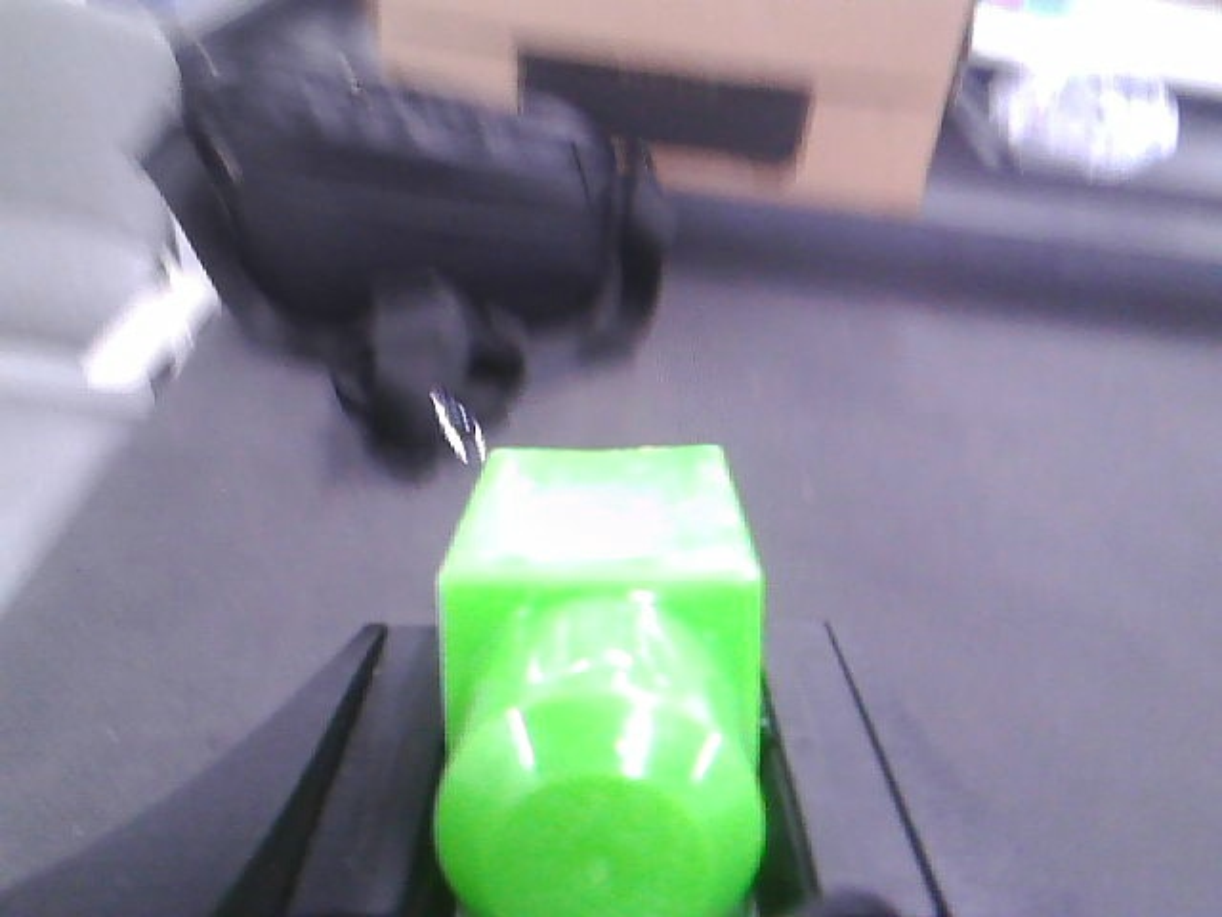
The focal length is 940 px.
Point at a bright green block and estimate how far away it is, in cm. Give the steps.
Pixel: (600, 587)
Edges: (444, 680), (759, 683)
Span in the image = sqrt((759 - 444)^2 + (683 - 680)^2) = 315 px
Physical span: about 3.0 cm
Distance from the camera = focal length * physical span / span in the image = 940 * 3.0 / 315 = 9.0 cm
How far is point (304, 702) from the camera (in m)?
0.094
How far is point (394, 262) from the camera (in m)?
0.643
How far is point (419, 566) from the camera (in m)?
0.503
